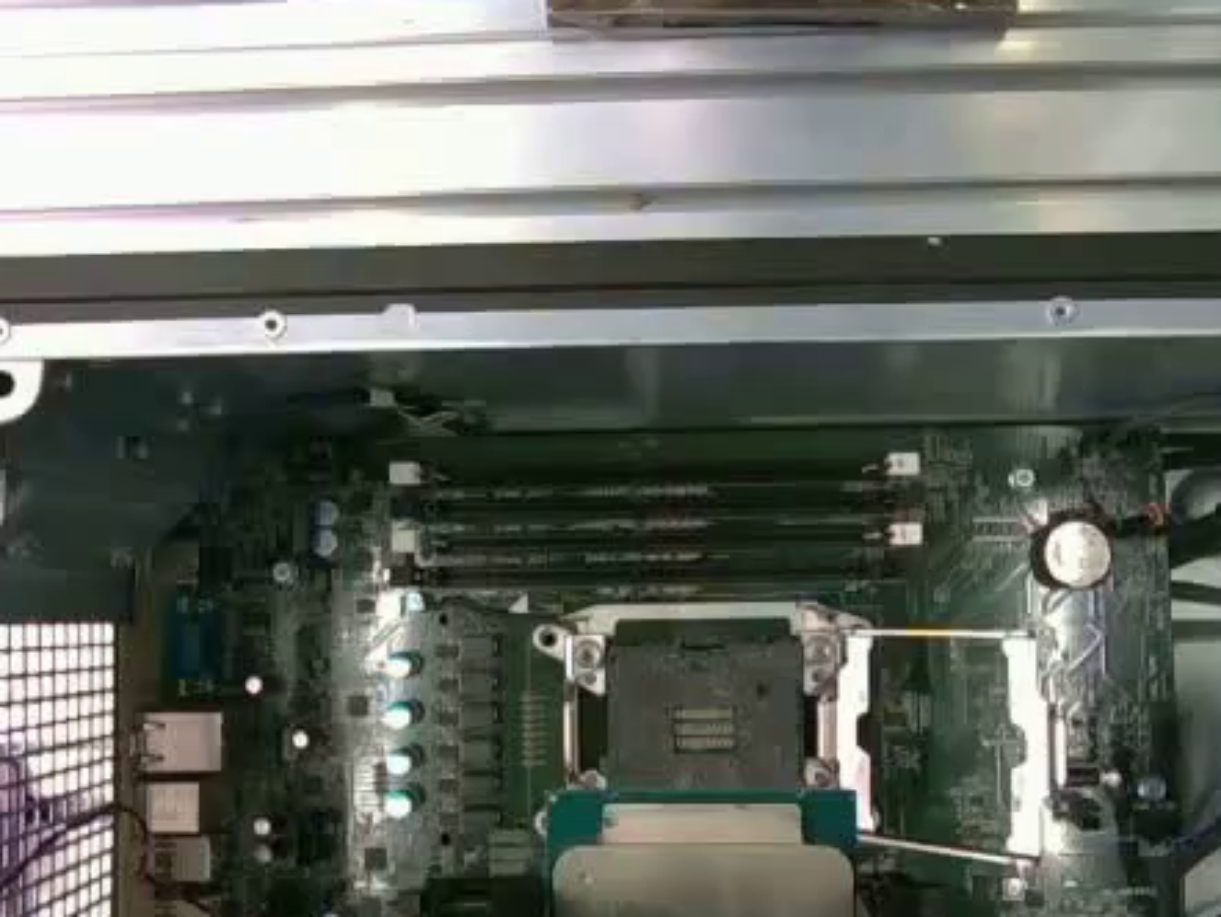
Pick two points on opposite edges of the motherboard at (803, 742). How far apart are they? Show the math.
Physical size: about 29.6 cm
Opposite edges: (158, 742), (1172, 742)
Size in the image = 1172 - 158 = 1014 px
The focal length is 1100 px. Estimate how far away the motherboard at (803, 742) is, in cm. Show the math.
Distance = focal length * physical size / size in the image = 1100 * 29.6 / 1014 = 32.1 cm
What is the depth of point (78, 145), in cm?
37.5
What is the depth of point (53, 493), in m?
0.232
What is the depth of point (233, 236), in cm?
37.3
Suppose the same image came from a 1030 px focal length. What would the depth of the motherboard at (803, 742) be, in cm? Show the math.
Distance = focal length * physical size / size in the image = 1030 * 29.6 / 1014 = 30.1 cm
